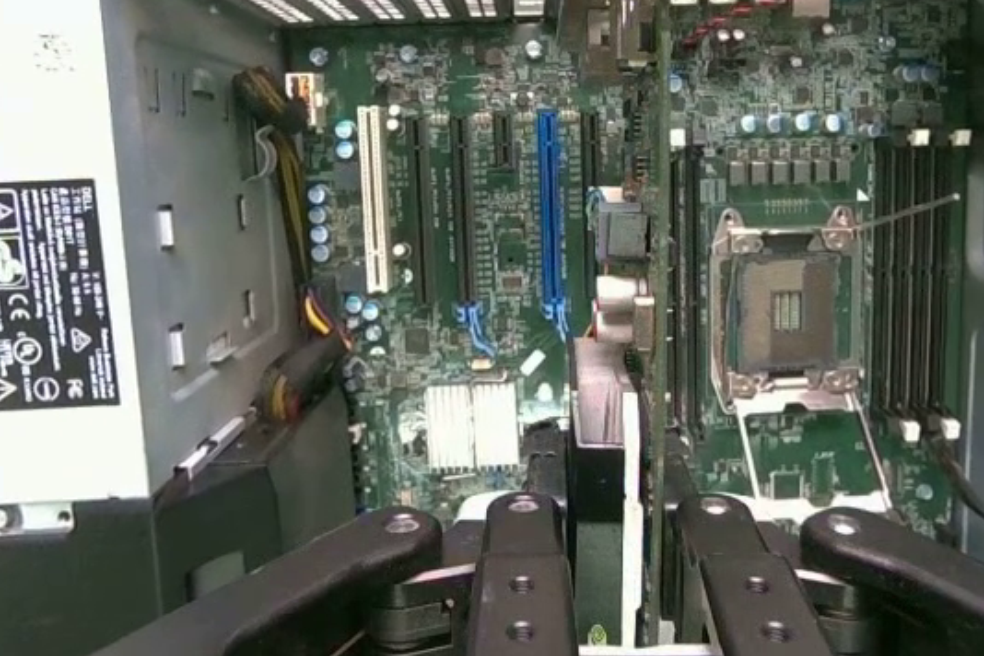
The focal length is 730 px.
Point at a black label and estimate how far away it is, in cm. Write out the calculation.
Location: (39, 295)
Edges: (37, 181), (47, 407)
Size in pixels = √((47 − 37)² + (407 − 181)²) = 226 px
Actual size ≈ 6.4 cm
Distance from the camera = focal length × actual size / size in pixels = 730 × 6.4 / 226 = 20.7 cm
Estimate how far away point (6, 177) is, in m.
0.196
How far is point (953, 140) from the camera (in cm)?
33.8
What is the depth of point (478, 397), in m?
0.352
